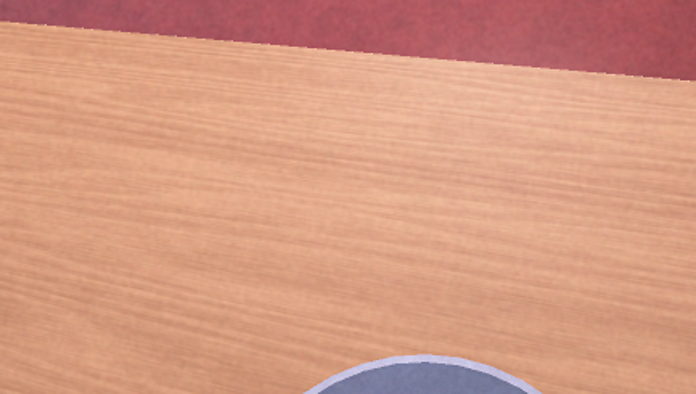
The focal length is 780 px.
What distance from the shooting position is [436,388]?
0.300 m

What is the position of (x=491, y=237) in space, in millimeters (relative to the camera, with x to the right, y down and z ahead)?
(68, 19, 372)

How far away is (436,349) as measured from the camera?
0.345 meters

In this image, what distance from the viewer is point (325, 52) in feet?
1.539

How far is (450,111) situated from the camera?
42.2 centimetres

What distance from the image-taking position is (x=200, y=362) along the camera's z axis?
0.367 meters

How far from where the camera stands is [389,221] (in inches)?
15.35

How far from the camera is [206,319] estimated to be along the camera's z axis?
1.247ft

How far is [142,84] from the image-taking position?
48.7cm

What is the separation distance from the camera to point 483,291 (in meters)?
0.357

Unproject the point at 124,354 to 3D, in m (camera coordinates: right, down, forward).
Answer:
(-0.107, 0.076, 0.378)
